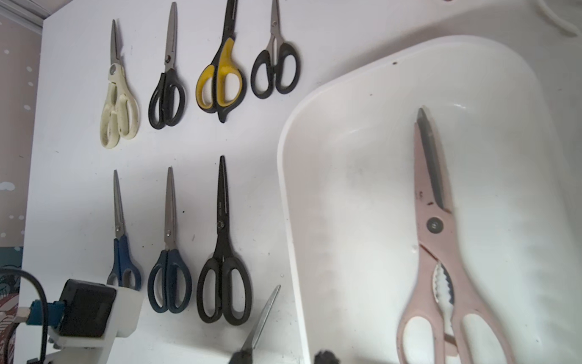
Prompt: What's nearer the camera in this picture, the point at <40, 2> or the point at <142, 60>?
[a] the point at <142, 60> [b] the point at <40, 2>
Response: [a] the point at <142, 60>

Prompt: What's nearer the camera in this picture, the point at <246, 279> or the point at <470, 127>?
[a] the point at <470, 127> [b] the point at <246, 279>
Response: [a] the point at <470, 127>

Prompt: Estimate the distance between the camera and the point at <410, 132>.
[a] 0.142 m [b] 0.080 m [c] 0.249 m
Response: [c] 0.249 m

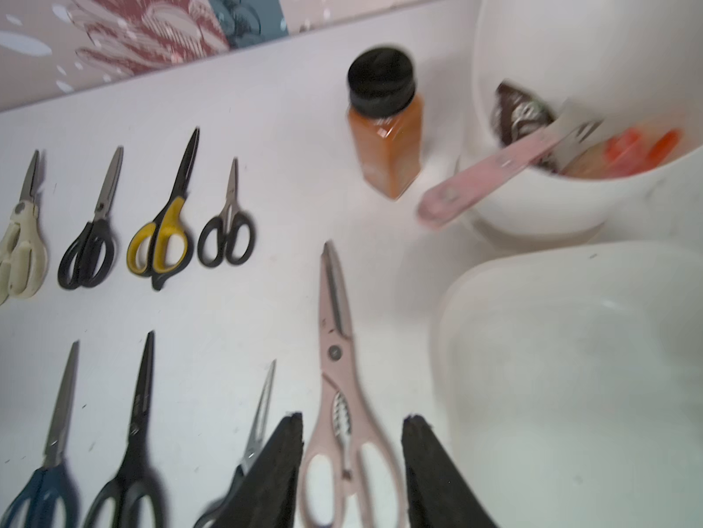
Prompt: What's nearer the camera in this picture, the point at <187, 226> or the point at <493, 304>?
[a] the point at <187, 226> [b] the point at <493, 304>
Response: [b] the point at <493, 304>

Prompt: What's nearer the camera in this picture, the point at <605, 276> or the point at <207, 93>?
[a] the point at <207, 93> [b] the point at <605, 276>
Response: [b] the point at <605, 276>

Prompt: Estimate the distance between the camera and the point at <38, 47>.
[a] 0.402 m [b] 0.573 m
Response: [a] 0.402 m

